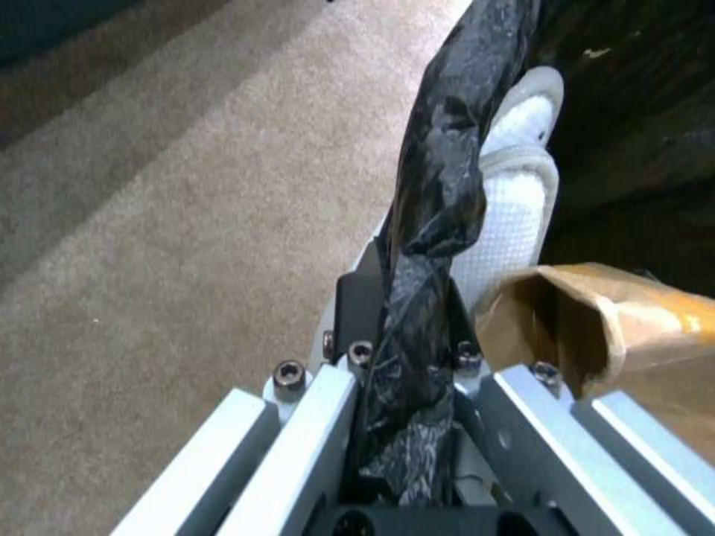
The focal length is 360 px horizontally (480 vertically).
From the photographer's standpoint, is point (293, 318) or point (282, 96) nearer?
point (293, 318)

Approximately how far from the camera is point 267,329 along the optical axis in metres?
0.451

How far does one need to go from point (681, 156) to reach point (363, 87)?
584 millimetres

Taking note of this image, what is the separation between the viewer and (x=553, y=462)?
69 millimetres

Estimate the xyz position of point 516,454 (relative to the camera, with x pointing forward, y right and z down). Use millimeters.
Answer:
(80, 35, 31)

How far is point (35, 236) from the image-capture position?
41.2 centimetres

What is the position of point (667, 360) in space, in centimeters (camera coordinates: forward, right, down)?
(13.1, 11.2, 2.6)

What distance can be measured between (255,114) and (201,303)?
0.263 metres

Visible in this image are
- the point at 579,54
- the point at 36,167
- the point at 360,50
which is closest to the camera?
the point at 579,54

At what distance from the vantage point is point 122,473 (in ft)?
1.153

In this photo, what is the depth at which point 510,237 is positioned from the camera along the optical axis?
14.6 centimetres

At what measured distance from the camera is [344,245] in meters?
0.538

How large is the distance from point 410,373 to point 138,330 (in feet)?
1.348

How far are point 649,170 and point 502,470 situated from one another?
6.61 inches

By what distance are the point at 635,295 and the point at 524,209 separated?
0.046 metres

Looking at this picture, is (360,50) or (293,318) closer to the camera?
(293,318)

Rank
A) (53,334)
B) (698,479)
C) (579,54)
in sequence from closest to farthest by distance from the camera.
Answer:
(698,479) → (579,54) → (53,334)

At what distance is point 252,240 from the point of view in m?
0.494

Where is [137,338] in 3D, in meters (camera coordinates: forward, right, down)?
(0.403, -0.242, 0.060)

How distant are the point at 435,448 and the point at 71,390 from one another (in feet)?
1.377

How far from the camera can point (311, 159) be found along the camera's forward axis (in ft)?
1.917

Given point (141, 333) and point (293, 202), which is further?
point (293, 202)

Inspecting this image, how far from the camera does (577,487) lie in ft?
0.209
